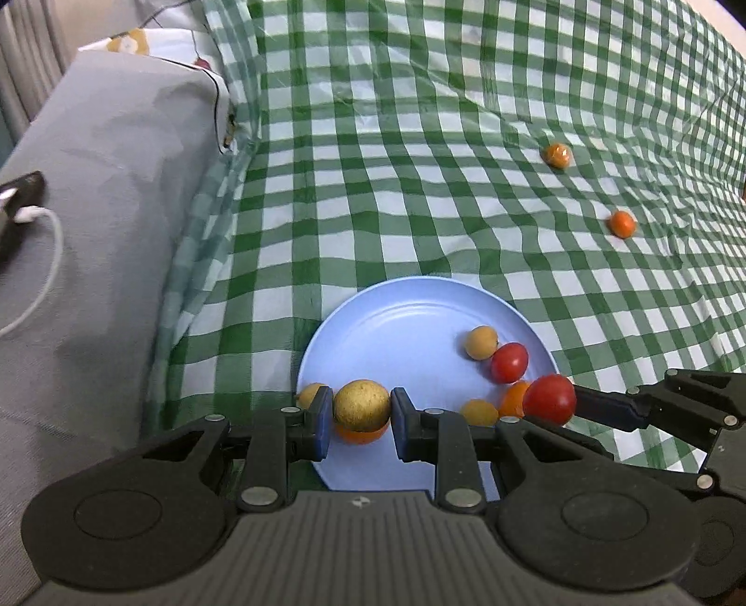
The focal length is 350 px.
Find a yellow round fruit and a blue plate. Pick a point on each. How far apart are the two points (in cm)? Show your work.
Yellow round fruit: pixel (361, 402), depth ≈ 14.1 cm
Blue plate: pixel (400, 333), depth ≈ 27.2 cm
Offset in the image plane ≈ 3.6 cm
Depth offset = 27.2 − 14.1 = 13.1 cm
Total distance = √(offset in the image plane² + depth offset²) = √(3.6² + 13.1²) = 13.6 cm
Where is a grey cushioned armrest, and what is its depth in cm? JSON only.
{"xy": [122, 144], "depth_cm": 20.5}
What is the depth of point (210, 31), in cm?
30.2
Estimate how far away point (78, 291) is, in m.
0.153
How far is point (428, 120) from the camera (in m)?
0.442
